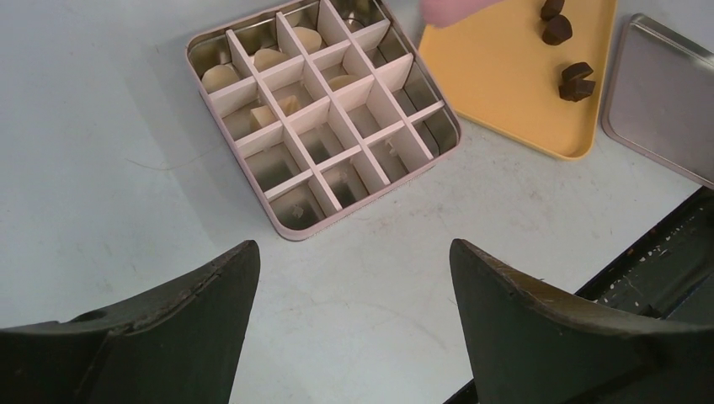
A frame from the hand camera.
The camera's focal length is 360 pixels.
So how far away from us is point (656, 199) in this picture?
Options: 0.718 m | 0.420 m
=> 0.420 m
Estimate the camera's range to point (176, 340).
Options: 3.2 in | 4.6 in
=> 3.2 in
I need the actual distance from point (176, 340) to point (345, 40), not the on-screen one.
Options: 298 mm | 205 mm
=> 298 mm
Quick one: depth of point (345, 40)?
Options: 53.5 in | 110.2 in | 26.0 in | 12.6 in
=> 12.6 in
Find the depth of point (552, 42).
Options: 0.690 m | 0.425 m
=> 0.425 m
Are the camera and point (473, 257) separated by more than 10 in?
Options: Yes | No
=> No
